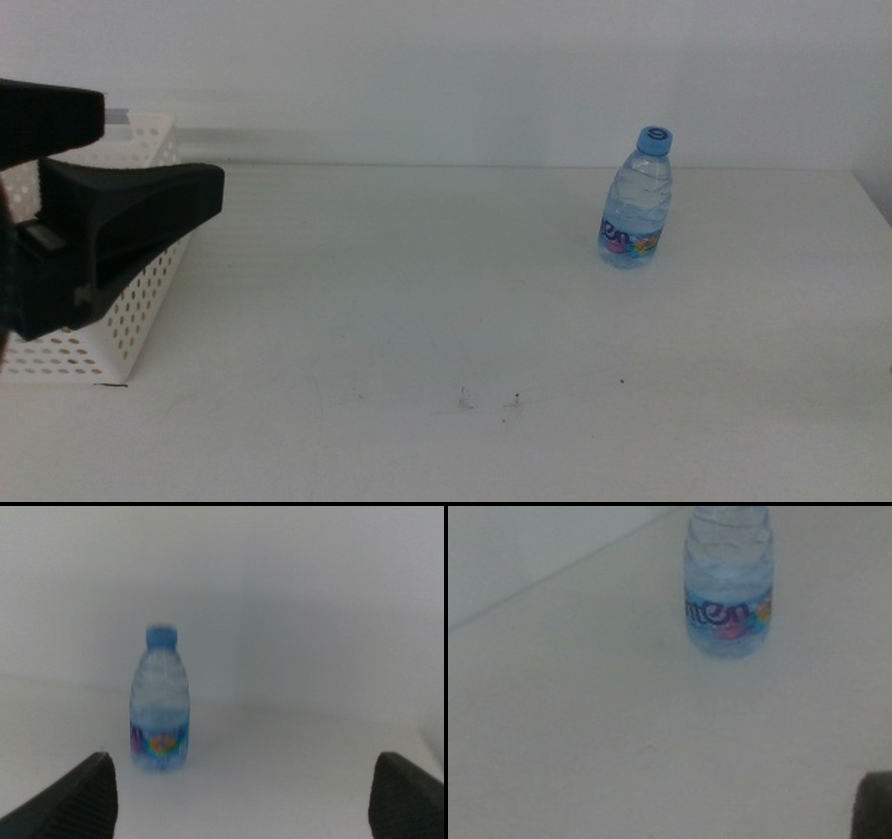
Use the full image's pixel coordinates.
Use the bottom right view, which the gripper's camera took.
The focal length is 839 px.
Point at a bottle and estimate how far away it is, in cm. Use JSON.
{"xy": [731, 553], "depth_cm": 56.9}
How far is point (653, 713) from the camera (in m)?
0.617
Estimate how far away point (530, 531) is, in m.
0.715
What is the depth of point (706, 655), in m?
0.655
